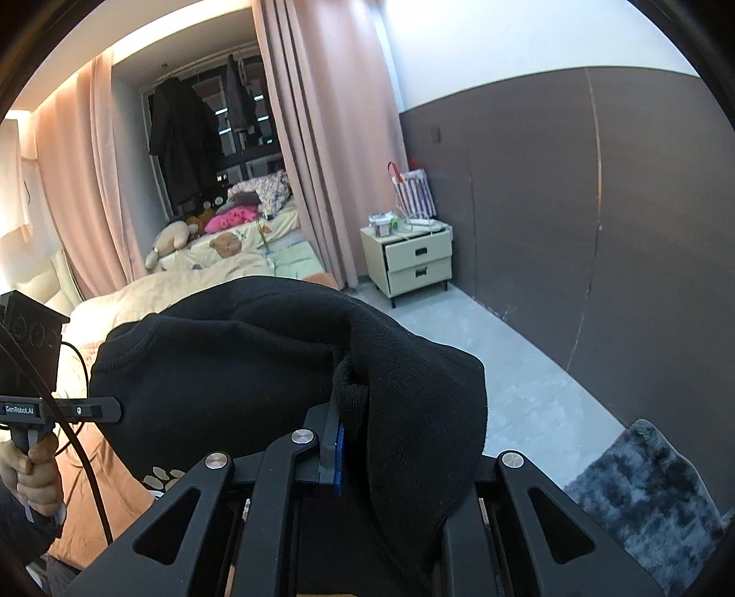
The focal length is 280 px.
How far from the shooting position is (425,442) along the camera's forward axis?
0.228 ft

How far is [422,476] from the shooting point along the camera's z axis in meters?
0.062

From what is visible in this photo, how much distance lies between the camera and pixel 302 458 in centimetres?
7.1

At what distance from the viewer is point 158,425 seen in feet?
0.356

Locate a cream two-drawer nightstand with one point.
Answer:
(414, 262)

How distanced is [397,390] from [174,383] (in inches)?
4.28

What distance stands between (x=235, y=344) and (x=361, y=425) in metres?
0.074

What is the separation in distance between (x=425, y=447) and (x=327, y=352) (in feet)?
0.205

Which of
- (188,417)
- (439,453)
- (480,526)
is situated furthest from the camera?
(188,417)

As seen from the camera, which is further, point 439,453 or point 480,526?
point 439,453

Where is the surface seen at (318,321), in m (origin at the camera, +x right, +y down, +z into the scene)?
(-0.020, 0.005, 0.123)

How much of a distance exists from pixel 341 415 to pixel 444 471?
0.039 m

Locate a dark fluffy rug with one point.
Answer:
[643,496]

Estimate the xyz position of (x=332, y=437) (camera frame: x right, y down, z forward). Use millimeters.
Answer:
(-9, 36, 77)

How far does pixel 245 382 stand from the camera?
0.119 m

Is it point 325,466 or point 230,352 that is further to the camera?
point 230,352

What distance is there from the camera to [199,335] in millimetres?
125

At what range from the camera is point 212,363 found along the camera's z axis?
0.406 feet

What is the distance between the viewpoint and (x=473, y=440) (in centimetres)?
6.9
